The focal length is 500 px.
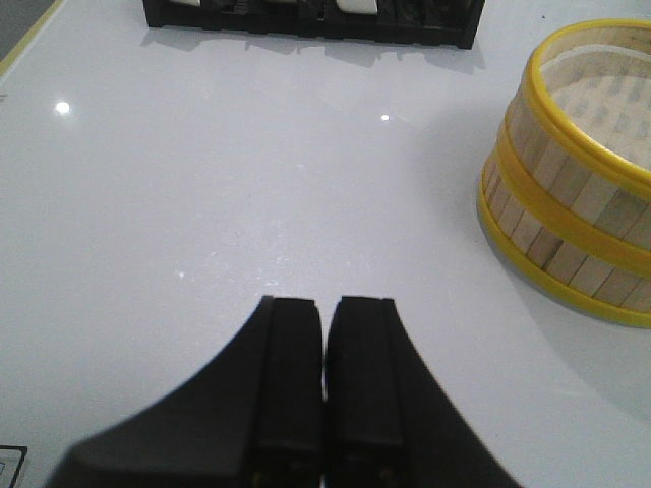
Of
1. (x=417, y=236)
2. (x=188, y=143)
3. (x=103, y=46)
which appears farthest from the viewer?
(x=103, y=46)

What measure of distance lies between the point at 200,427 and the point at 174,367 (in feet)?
0.91

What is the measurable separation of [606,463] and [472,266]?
0.506 ft

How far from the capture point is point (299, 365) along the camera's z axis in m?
0.09

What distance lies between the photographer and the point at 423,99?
1.806 feet

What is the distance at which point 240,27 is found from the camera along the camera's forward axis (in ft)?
2.04

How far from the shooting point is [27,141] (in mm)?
469

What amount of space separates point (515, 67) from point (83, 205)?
498 mm

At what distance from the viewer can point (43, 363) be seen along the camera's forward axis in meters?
0.33

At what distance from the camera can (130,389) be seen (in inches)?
12.47

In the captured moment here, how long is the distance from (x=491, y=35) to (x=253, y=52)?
0.31 m

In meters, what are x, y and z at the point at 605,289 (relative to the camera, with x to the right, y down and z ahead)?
(0.197, 0.048, 0.354)

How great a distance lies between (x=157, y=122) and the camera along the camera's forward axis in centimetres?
49.8

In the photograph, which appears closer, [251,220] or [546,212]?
[546,212]

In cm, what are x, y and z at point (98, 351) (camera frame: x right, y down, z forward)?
(-15.1, 8.6, 33.3)

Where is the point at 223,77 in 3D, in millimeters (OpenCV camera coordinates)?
(-115, -160, 558)

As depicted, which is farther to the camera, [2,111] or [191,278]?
[2,111]

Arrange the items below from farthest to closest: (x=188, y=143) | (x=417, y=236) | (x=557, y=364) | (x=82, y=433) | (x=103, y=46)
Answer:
1. (x=103, y=46)
2. (x=188, y=143)
3. (x=417, y=236)
4. (x=557, y=364)
5. (x=82, y=433)

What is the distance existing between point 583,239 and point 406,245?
0.13 m

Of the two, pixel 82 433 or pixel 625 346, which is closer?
pixel 82 433

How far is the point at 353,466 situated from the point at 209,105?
490 millimetres

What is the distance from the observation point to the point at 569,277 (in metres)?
0.36

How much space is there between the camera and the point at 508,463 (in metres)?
0.30
